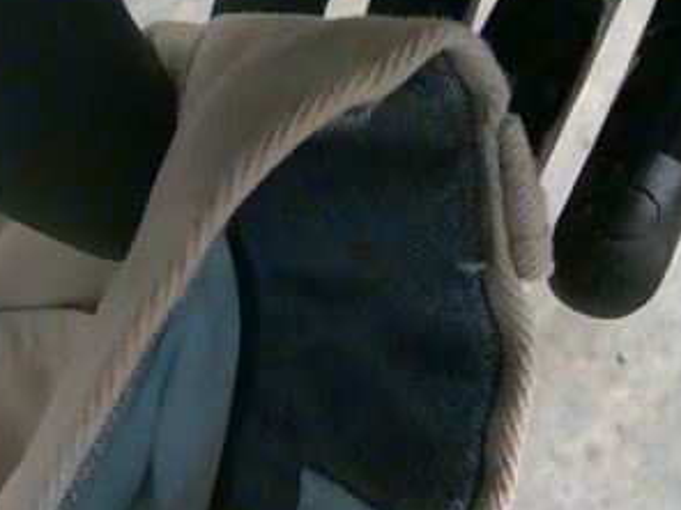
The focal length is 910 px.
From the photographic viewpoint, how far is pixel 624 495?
27.97 inches

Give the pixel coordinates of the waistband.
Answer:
(389,297)

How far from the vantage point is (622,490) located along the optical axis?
2.336ft

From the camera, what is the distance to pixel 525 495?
73.6 centimetres

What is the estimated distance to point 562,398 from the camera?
743 mm
